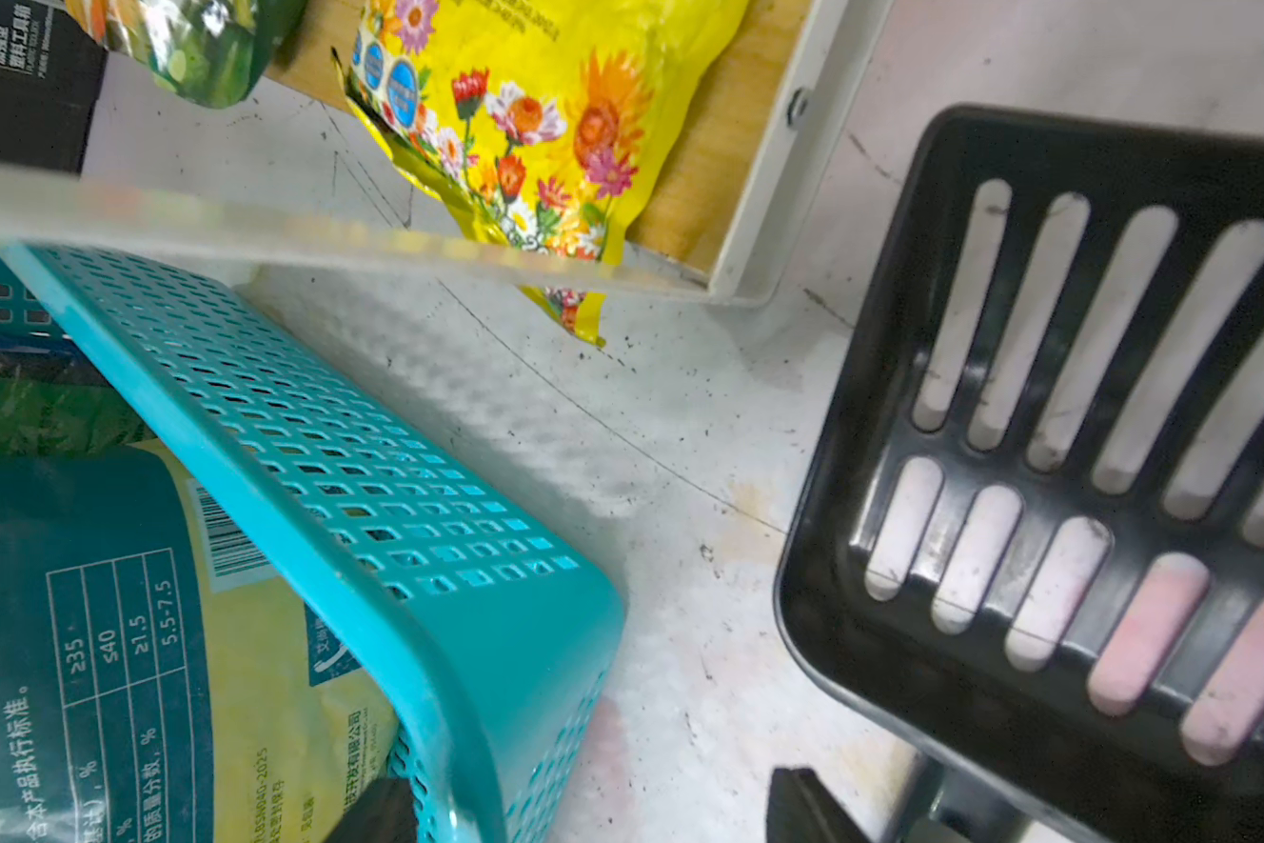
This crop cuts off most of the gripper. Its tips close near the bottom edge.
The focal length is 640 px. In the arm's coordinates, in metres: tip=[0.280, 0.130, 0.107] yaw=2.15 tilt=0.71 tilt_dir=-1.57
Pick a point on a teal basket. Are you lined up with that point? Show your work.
Teal basket: at (469, 608)
Where the gripper would land if lowered vertically: (799, 613)
Gap right in the picture ≈ -0.051 m
Gap up in the picture ≈ 0.011 m
Picture right, in the arm's axes = (cos(yaw), sin(yaw)) = (cos(2.15), sin(2.15)) = (-0.547, 0.837)
Picture up, in the arm's axes = (-sin(yaw), cos(yaw)) = (-0.837, -0.547)
Move = gap right * picture right + gap up * picture up = -0.051 * (-0.547, 0.837) + 0.011 * (-0.837, -0.547) = (0.019, -0.049) m
New position = tip + move = (0.280, 0.130) + (0.019, -0.049) = (0.299, 0.081) m
Distance to move = sqrt(0.019^2 + (-0.049)^2) = 0.053 m
Lined up (within 0.02 m)? 0.053 >= 0.02, so no
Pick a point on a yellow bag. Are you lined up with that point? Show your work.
Yellow bag: at (558, 0)
Where the gripper would land if lowered vertically: (799, 613)
Gap right in the picture ≈ -0.034 m
Gap up in the picture ≈ 0.131 m
Picture right, in the arm's axes = (cos(yaw), sin(yaw)) = (cos(2.15), sin(2.15)) = (-0.547, 0.837)
Picture up, in the arm's axes = (-sin(yaw), cos(yaw)) = (-0.837, -0.547)
Move = gap right * picture right + gap up * picture up = -0.034 * (-0.547, 0.837) + 0.131 * (-0.837, -0.547) = (-0.091, -0.100) m
New position = tip + move = (0.280, 0.130) + (-0.091, -0.100) = (0.189, 0.030) m
Distance to move = sqrt((-0.091)^2 + (-0.100)^2) = 0.135 m
Lined up (within 0.02 m)? 0.135 >= 0.02, so no
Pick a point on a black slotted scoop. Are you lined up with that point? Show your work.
Black slotted scoop: at (1148, 564)
Where the gripper would land if lowered vertically: (799, 613)
Gap right in the picture ≈ 0.070 m
Gap up in the picture ≈ 0.026 m
Picture right, in the arm's axes = (cos(yaw), sin(yaw)) = (cos(2.15), sin(2.15)) = (-0.547, 0.837)
Picture up, in the arm's axes = (-sin(yaw), cos(yaw)) = (-0.837, -0.547)
Move = gap right * picture right + gap up * picture up = 0.070 * (-0.547, 0.837) + 0.026 * (-0.837, -0.547) = (-0.060, 0.044) m
New position = tip + move = (0.280, 0.130) + (-0.060, 0.044) = (0.220, 0.174) m
Distance to move = sqrt((-0.060)^2 + 0.044^2) = 0.074 m
Lined up (within 0.02 m)? 0.074 >= 0.02, so no
